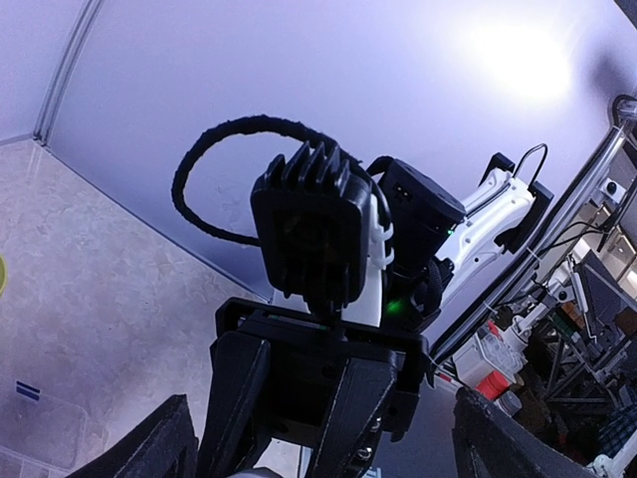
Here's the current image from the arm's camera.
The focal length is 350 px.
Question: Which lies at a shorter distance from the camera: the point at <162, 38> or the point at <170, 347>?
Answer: The point at <170, 347>

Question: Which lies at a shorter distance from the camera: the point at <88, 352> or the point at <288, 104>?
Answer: The point at <88, 352>

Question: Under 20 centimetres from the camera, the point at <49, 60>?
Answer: No

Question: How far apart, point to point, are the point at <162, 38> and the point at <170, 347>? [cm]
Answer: 53.3 centimetres

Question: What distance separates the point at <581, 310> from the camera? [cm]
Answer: 54.0 centimetres

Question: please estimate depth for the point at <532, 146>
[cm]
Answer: 56.7 centimetres

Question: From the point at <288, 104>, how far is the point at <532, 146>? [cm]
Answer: 46.2 centimetres

